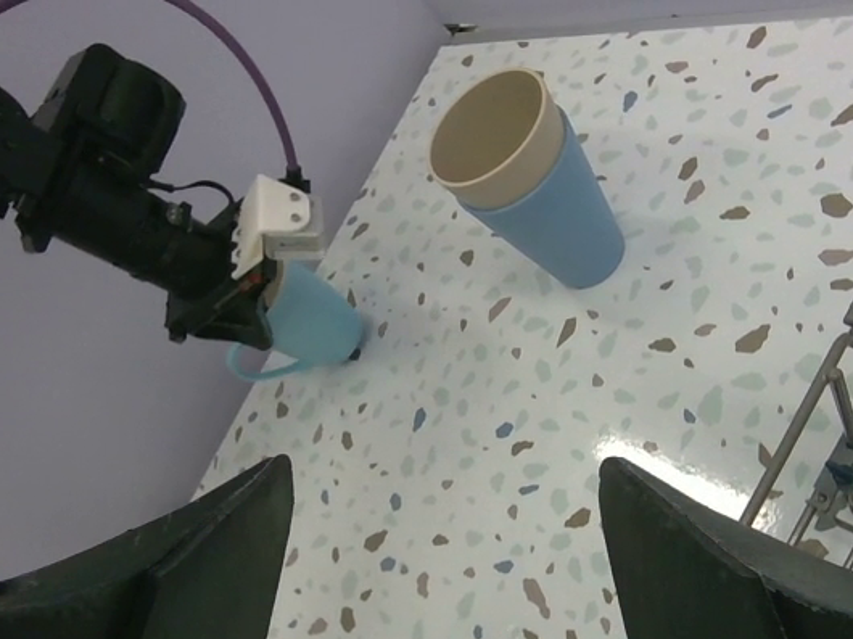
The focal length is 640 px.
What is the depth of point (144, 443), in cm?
69.6
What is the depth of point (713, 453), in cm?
39.6
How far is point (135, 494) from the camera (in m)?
0.711
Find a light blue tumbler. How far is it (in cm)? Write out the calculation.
Location: (478, 145)
Edges: (467, 94), (592, 286)
Size in pixels = √((592 - 467)² + (286 - 94)²) = 229 px
True size ≈ 16.6 cm
Depth = focal length × true size / size in pixels = 640 × 16.6 / 229 = 46.4 cm
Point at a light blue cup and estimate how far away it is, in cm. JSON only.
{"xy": [314, 325], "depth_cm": 56.7}
